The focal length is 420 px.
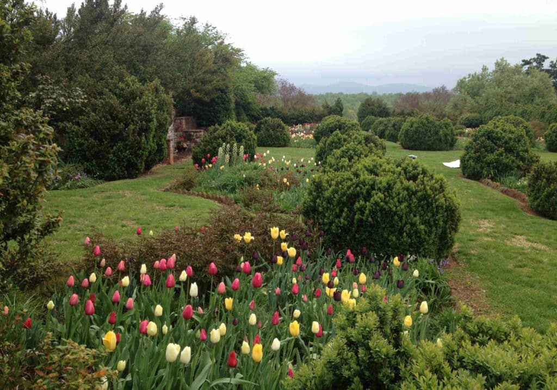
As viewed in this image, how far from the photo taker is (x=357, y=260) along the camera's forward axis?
5.09 metres

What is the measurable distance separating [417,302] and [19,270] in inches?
147

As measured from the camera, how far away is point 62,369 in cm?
203

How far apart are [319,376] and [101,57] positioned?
40.0 ft

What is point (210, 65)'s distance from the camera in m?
19.1

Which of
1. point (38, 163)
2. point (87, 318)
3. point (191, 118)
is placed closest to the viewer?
point (87, 318)

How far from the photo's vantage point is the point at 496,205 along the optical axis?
29.1ft

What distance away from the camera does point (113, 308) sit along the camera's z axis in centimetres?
311

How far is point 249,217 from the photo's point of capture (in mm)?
5227

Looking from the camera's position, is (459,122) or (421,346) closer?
(421,346)

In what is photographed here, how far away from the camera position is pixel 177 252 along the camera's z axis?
4.05m

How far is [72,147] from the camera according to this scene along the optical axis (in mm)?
10836

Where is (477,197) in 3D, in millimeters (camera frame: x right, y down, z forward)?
(4608, 63, 9648)

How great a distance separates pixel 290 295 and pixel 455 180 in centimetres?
936

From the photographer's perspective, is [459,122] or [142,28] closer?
[142,28]

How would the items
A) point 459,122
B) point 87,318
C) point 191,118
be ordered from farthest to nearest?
1. point 459,122
2. point 191,118
3. point 87,318

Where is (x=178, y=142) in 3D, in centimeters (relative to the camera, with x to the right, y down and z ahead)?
(-433, -229, 1811)

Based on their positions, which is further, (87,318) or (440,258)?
(440,258)

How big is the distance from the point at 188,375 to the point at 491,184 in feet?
34.7

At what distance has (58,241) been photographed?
5859 mm

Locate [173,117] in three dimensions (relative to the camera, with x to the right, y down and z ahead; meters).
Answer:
(-4.07, -3.01, 16.14)

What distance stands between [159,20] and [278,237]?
13804mm

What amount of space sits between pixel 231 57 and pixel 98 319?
20.3 meters
